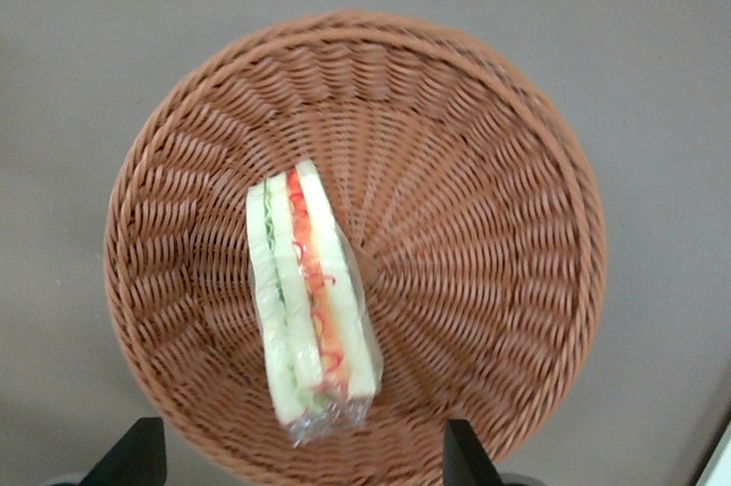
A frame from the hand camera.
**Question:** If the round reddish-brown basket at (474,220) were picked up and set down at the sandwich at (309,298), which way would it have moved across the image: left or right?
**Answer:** left

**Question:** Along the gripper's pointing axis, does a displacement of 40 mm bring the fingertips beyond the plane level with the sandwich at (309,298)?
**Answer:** no

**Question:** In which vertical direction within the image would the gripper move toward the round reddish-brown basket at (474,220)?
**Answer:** up

